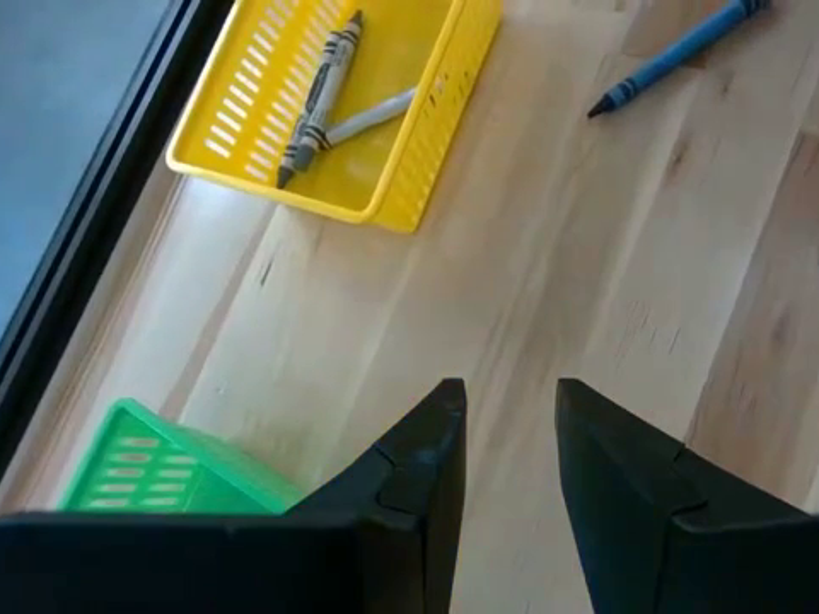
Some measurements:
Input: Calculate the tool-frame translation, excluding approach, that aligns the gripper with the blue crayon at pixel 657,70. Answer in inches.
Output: right 2.9 in / up 2.8 in
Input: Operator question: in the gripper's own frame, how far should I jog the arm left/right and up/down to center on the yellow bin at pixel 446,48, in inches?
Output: left 0.7 in / up 3.1 in
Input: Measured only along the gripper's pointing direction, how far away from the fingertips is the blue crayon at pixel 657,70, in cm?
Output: 16.5 cm
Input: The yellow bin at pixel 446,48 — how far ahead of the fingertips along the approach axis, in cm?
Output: 14.1 cm
